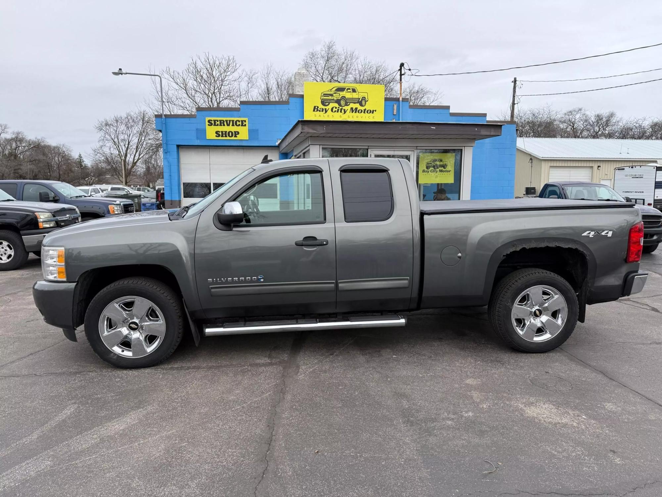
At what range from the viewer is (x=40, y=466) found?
109 inches

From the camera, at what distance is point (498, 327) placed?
14.8ft

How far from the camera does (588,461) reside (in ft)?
9.11

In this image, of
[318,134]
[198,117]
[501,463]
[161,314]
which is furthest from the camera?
[198,117]

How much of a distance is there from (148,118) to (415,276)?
190ft

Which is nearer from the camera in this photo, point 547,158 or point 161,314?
point 161,314

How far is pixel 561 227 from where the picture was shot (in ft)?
14.4

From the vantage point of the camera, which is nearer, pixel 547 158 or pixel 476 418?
pixel 476 418

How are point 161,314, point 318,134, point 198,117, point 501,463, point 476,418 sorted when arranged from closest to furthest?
1. point 501,463
2. point 476,418
3. point 161,314
4. point 318,134
5. point 198,117

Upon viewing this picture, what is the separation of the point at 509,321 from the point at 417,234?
50.8 inches

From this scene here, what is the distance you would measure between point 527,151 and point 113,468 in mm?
32285

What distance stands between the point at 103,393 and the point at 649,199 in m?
20.6

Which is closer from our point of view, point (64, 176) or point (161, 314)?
point (161, 314)

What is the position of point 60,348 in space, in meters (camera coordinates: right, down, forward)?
(-2.96, 1.09, 4.90)

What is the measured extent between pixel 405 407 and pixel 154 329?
238 centimetres

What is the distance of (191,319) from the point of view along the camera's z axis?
425 centimetres

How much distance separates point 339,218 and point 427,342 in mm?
1813

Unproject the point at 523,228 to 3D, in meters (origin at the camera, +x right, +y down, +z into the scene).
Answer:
(1.88, -0.19, 4.36)

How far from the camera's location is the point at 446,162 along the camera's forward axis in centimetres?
1162

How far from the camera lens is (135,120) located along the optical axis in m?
61.3

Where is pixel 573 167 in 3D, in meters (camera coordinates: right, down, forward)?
(16.23, -5.39, 29.92)

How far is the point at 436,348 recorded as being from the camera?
15.7 ft

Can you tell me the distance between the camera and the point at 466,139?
36.6ft
